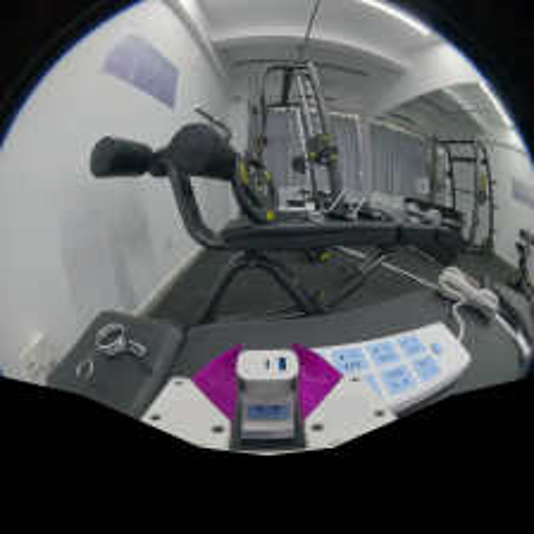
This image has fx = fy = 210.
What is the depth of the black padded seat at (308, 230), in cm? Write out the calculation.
Physical span: about 8.5 cm
Edges: (308, 220), (308, 246)
Span in the image = 246 - 220 = 26 px
Depth = focal length * physical span / span in the image = 210 * 8.5 / 26 = 68.7 cm
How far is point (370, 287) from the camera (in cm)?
146.8
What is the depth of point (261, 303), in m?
1.36
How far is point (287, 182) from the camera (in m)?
4.00
